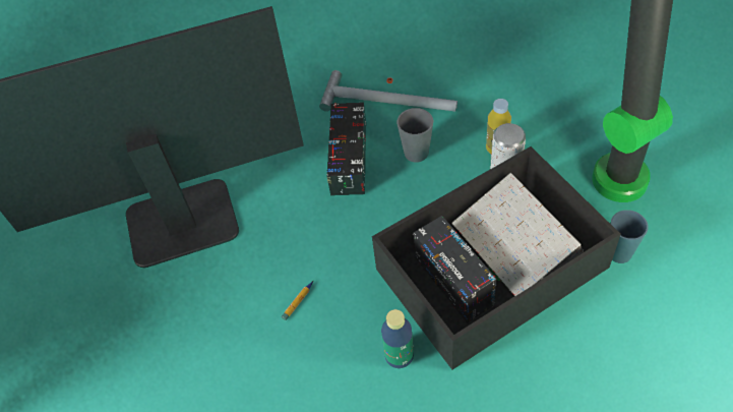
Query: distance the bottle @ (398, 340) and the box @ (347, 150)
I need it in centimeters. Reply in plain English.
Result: The Euclidean distance from the bottle @ (398, 340) to the box @ (347, 150) measures 48 centimeters.
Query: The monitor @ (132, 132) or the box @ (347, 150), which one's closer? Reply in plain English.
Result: Comparing how far the box @ (347, 150) and the monitor @ (132, 132) are from the camera, the nearer is the monitor.
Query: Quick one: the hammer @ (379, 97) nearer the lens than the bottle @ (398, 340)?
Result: no
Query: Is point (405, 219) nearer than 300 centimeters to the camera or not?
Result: yes
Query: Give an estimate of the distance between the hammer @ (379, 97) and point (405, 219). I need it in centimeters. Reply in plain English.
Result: Measured in 3D, the distance from the hammer @ (379, 97) to point (405, 219) is 43 centimeters.
